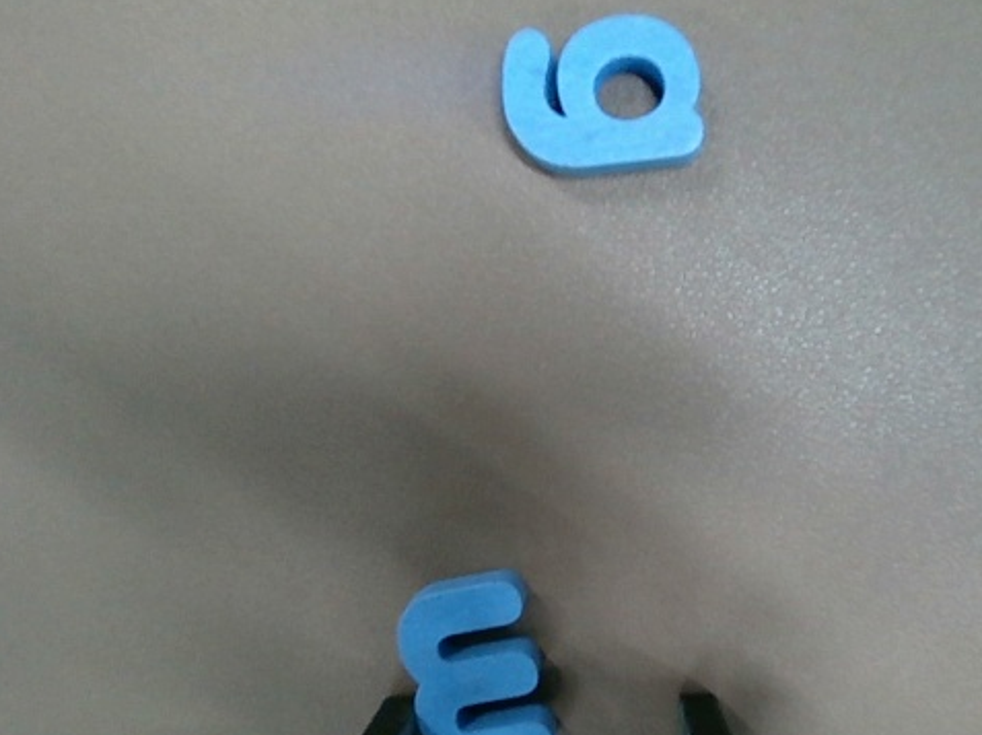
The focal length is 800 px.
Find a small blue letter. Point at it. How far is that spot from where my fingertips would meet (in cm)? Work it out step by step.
Where the fingertips would meet: at (555, 729), depth: about 16.4 cm
Small blue letter: at (554, 116), depth: about 13.2 cm
Ahead = object depth - fingertip depth = 13.2 - 16.4 = -3.2 cm
Right of the fingertips: about 0.2 cm
Down from the fingertips: about -11.3 cm
Straight-line distance = sqrt(ahead^2 + right^2 + down^2) = sqrt((-3.2)^2 + 0.2^2 + (-11.3)^2) = 11.7 cm
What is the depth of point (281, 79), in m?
0.137
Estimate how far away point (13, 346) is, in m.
0.143
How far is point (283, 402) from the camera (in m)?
0.145
